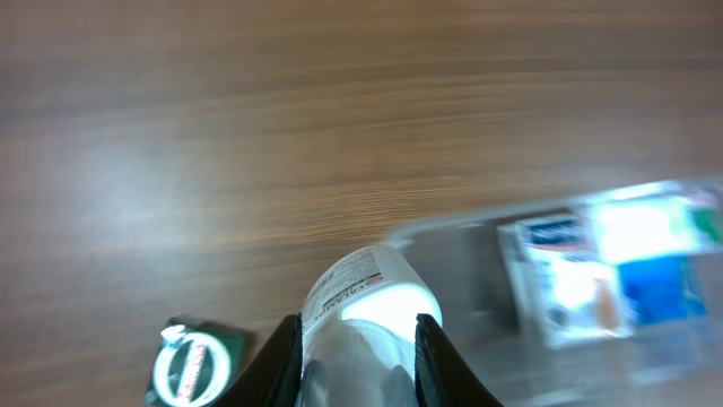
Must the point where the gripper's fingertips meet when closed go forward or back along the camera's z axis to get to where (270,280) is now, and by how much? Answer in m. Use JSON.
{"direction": "forward", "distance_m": 0.229}

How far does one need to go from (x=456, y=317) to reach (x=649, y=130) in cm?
28.2

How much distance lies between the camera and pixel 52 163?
1.035ft

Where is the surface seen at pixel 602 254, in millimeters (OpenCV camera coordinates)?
(204, 43, 309)

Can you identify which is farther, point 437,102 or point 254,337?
point 437,102

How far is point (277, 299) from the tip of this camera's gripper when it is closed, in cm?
24.4

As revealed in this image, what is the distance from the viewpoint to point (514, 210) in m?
0.35

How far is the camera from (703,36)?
39.7 centimetres

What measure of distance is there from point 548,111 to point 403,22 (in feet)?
0.56

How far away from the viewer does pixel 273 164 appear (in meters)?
0.34

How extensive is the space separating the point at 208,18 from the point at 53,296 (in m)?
0.28

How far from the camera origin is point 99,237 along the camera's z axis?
1.028ft

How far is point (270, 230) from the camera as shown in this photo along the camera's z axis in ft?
1.08

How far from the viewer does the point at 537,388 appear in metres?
0.34

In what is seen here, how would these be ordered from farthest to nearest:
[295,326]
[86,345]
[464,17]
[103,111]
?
[464,17]
[103,111]
[86,345]
[295,326]

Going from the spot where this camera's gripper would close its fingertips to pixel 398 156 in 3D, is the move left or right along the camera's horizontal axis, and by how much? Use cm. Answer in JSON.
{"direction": "right", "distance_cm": 3.5}

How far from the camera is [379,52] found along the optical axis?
35.7 centimetres

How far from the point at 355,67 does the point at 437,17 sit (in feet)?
0.33

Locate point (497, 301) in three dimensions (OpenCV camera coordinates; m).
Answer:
(0.127, 0.091, 0.342)

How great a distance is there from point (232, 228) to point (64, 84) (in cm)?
19.7

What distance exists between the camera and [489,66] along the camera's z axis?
14.46 inches

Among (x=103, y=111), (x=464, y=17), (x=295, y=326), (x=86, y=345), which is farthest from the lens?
(x=464, y=17)

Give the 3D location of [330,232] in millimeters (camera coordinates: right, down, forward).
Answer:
(-29, 25, 334)

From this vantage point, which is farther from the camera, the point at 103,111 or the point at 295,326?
the point at 103,111

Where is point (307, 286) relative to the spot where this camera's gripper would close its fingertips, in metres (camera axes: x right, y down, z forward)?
(-0.047, 0.040, 0.232)

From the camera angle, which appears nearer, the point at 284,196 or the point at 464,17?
the point at 284,196

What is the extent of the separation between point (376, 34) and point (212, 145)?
18.9 centimetres
